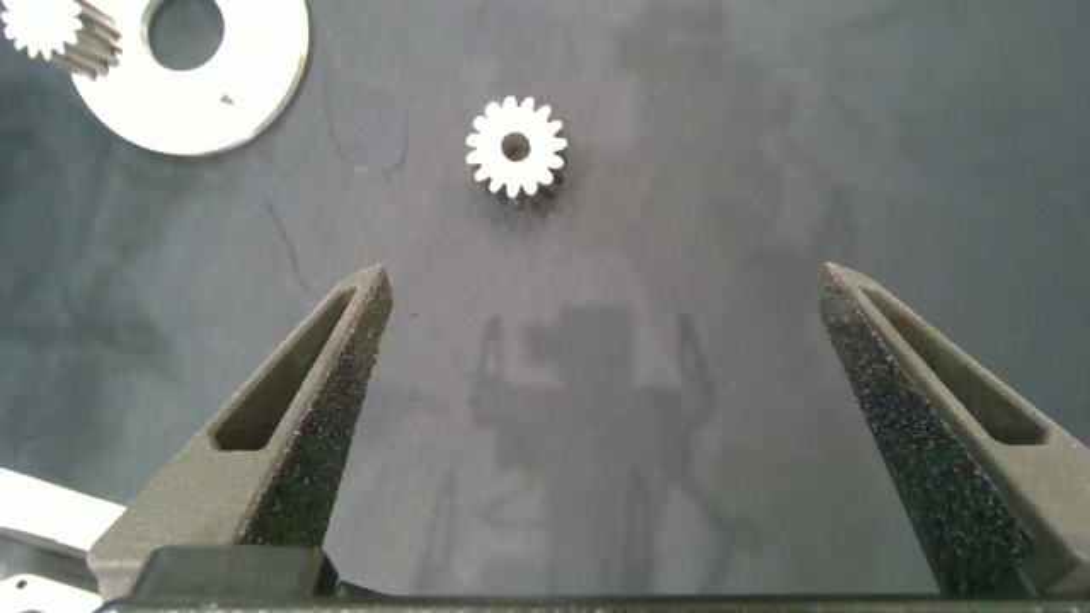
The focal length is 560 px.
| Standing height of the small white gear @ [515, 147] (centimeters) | 3.2 |
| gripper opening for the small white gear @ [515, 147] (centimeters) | 4.7 |
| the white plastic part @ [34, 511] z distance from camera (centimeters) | 33.4 |
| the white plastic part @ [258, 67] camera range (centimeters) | 30.6 |
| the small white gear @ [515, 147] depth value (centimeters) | 29.3 |
